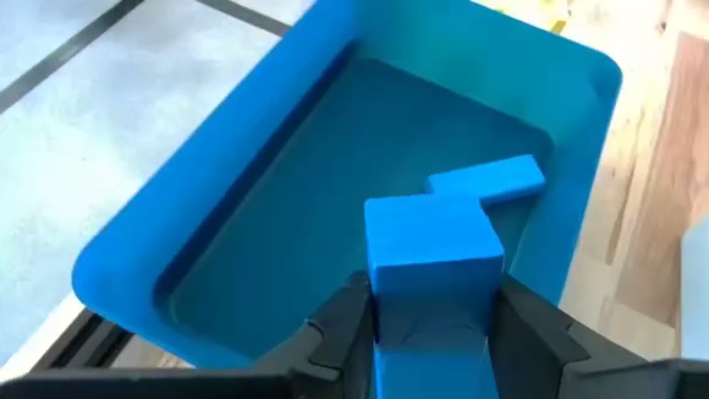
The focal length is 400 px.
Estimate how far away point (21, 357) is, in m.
0.189
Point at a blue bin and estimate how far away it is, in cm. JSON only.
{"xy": [406, 89], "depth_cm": 29.7}
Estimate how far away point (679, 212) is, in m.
0.272
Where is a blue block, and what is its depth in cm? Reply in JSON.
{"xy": [498, 181], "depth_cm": 25.0}
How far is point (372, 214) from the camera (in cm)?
10.1
